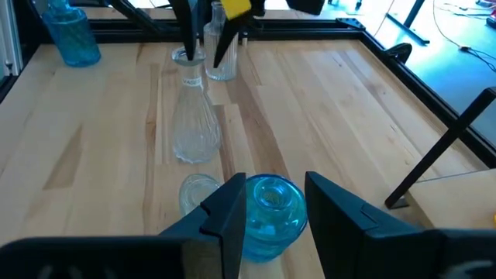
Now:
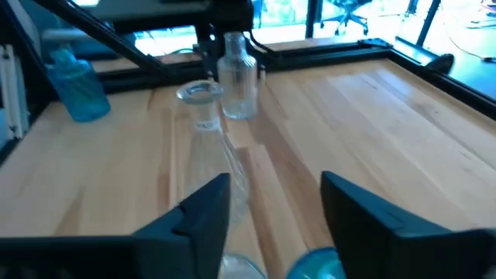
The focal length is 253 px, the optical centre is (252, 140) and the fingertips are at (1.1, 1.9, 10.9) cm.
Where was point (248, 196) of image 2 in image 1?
[219, 142]
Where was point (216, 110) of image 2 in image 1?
[199, 70]
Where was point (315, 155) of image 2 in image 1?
[278, 117]
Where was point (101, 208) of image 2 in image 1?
[98, 143]
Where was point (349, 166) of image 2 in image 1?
[304, 129]
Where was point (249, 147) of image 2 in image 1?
[224, 105]
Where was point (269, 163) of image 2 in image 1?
[239, 119]
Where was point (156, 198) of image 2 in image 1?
[144, 138]
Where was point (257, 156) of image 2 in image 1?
[231, 113]
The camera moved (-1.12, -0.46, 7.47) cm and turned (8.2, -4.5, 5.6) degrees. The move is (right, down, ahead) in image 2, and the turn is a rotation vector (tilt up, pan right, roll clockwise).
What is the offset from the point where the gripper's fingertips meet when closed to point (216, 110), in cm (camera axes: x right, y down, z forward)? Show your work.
In image 1: (199, 70)
Lens distortion: small
Corrected for the turn = (199, 70) rotated by (-8.2, 4.5, -5.6) degrees = (216, 113)
Disparity in y = 113 - 110 = 3 px, too small to triangulate
Depth by eye ~ 21.0 cm
Right of the camera = (x - centre x) * depth / focal length = (216 - 252) * 21.0 / 253 = -3.0 cm
Down from the camera = (y - centre y) * depth / focal length = (110 - 140) * 21.0 / 253 = -2.5 cm
From the fingertips = (right, down, depth) - fingertips = (-3.0, -2.5, 21.0) - (1.1, 1.9, 10.9) = (-4.1, -4.4, 10.1) cm
Is that point where the fingertips would close? no
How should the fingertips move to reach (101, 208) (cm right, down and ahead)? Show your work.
In image 1: (98, 143)
Lens distortion: small
Corrected for the turn = (98, 143) rotated by (-8.2, 4.5, -5.6) degrees = (125, 192)
Disparity in x = 125 - 101 = 24 px
Pixels from centre = 125 - 252 = -127 px
Depth = (focal length * move right - pixels from centre * move ahead) / disparity = (253 * (-1.12) - (-127) * 7.47) / 24 = (-283.36 - (-948.69)) / 24 = 665.33 / 24 = 27.7 cm
Right of the camera ~ -16.7 cm
Down from the camera ~ 7.6 cm
From the fingertips = (right, down, depth) - fingertips = (-16.7, 7.6, 27.7) - (1.1, 1.9, 10.9) = (-17.8, 5.7, 16.8) cm
Is that point where the fingertips would close? no
